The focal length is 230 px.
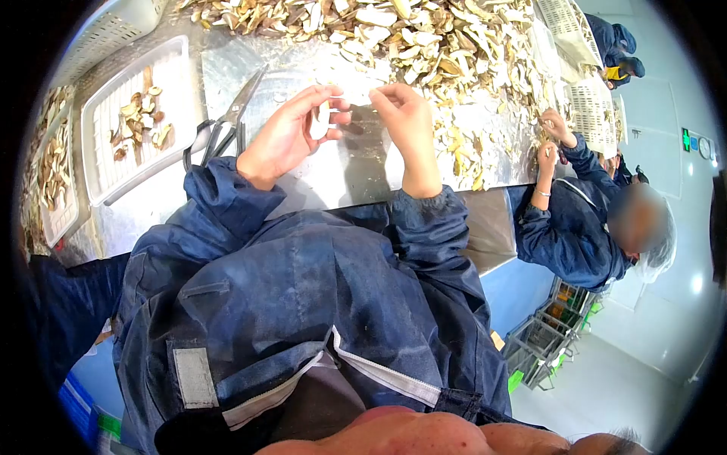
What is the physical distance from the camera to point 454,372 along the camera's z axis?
0.173 meters

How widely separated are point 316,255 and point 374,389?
121mm

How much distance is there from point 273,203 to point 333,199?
0.371ft

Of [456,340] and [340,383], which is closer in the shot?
[340,383]

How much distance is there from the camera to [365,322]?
17.3 centimetres

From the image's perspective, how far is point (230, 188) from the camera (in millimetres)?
207

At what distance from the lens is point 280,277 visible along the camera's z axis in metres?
0.181

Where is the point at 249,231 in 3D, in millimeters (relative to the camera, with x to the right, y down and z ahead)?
(-165, 4, 270)

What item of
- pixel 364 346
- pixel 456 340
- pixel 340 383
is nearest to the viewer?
pixel 340 383

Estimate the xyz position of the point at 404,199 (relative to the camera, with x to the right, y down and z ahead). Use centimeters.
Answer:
(4.2, -4.3, 34.2)

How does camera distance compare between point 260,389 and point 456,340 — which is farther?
point 456,340

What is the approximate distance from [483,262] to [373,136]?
624mm

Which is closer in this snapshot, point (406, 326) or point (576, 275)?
point (406, 326)

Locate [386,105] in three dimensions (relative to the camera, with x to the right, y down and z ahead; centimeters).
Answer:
(1.3, -17.1, 29.1)

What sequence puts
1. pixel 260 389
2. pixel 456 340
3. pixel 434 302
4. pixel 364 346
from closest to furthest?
pixel 260 389
pixel 364 346
pixel 456 340
pixel 434 302

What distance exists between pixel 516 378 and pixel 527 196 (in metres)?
2.408

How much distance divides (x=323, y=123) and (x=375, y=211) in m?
0.225

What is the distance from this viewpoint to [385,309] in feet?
0.586

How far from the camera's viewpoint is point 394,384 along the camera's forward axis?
0.448ft

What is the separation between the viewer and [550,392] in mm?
1697

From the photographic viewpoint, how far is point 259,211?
25.4 cm

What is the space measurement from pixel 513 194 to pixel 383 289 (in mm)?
776

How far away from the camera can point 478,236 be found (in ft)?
2.910
